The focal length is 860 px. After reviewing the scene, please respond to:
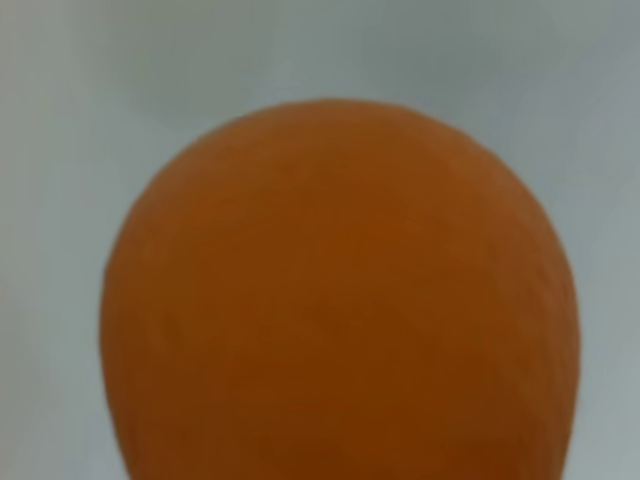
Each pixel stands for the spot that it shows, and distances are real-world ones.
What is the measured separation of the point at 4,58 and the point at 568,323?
0.629ft

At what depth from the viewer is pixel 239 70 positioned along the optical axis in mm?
264

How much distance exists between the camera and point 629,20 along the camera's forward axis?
0.860ft

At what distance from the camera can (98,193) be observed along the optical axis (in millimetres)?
270

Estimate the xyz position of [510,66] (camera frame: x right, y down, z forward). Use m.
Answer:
(0.057, -0.052, 0.264)

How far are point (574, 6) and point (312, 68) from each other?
78 millimetres

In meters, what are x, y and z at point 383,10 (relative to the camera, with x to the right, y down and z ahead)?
(0.019, -0.068, 0.261)

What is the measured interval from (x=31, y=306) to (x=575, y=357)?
17.5 centimetres

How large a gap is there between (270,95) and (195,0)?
3.5cm

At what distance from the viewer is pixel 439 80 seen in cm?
26.5

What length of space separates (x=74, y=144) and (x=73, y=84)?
0.059 feet

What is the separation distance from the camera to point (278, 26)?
0.262 metres

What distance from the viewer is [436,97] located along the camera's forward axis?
10.47 inches

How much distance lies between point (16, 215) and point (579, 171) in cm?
17.6

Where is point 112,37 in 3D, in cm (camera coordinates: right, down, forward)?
(-6.2, -6.1, 26.2)

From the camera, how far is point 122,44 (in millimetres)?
263

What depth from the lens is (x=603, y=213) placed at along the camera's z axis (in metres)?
0.272

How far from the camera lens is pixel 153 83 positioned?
26.5 centimetres
